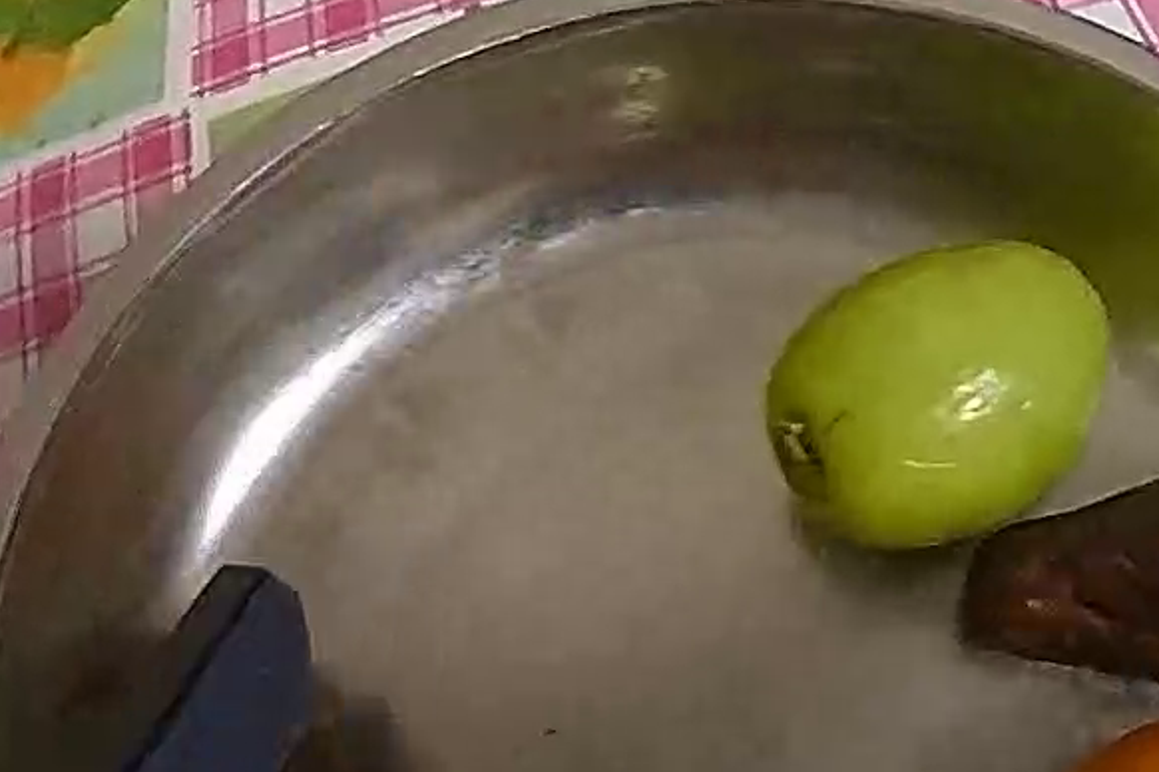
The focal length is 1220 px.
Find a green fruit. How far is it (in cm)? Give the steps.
Position in the image: (936, 392)
Endpoints: (777, 456), (1107, 336)
Apparent span = √((1107 - 777)² + (456 - 336)²) = 351 px
Actual span ≈ 4.8 cm
Distance from the camera = focal length · actual span / apparent span = 1220 · 4.8 / 351 = 16.7 cm
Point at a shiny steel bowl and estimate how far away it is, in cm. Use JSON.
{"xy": [439, 357], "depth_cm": 19.9}
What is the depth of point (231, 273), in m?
0.18
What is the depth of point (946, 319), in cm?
15.8
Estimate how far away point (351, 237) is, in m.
0.19
